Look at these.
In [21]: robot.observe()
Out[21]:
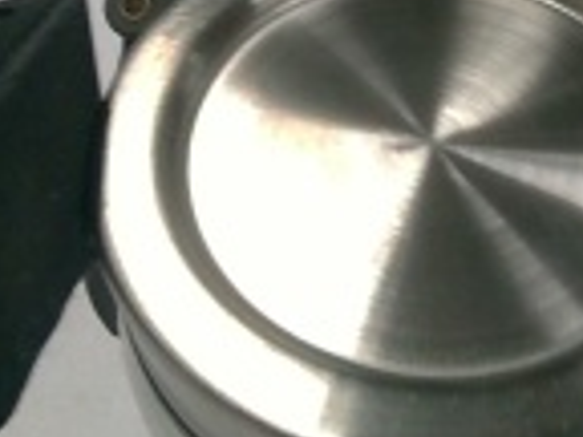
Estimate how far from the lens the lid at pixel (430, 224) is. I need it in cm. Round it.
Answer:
9 centimetres
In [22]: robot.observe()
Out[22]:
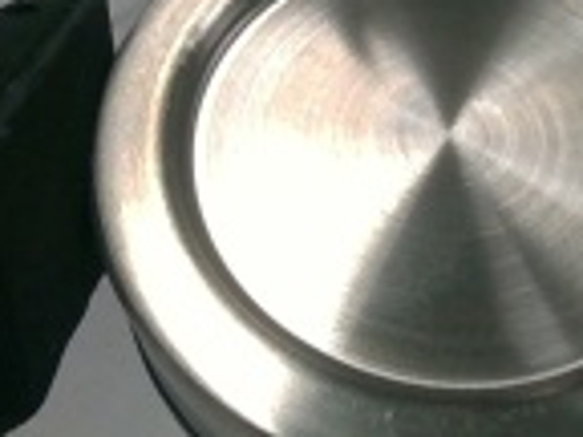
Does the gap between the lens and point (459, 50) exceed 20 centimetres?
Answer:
no
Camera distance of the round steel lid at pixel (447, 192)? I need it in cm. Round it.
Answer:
8 centimetres
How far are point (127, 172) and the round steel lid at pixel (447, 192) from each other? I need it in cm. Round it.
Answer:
3 centimetres
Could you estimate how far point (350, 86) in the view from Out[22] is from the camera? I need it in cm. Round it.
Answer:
9 centimetres
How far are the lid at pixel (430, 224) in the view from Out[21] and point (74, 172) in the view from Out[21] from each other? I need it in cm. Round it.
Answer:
4 centimetres
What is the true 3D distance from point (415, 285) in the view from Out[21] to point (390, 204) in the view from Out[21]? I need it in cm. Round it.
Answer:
1 centimetre
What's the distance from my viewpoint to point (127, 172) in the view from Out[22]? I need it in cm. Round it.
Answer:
8 centimetres
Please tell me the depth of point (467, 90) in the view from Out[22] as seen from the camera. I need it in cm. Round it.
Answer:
9 centimetres
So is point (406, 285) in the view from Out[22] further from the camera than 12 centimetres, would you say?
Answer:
no
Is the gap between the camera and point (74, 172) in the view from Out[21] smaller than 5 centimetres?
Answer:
no
